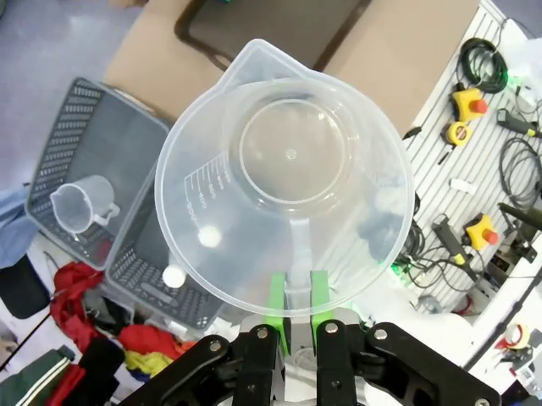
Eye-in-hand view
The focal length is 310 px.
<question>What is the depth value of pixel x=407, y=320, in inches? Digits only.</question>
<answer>22.3</answer>
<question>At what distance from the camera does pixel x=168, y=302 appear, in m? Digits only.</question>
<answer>0.574</answer>
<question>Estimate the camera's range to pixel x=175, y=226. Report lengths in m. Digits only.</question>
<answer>0.114</answer>
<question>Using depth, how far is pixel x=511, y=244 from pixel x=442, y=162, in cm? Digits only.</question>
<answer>45.5</answer>
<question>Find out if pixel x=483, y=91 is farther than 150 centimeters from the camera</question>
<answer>no</answer>
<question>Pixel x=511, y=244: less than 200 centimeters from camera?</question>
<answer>yes</answer>
